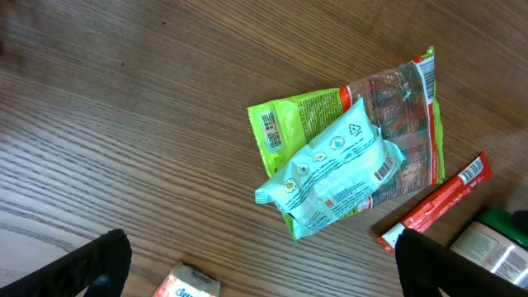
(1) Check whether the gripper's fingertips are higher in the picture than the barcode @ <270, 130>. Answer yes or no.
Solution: No
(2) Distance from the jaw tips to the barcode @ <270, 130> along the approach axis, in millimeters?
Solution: Around 151 mm
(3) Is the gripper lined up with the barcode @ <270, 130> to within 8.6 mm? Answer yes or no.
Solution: No
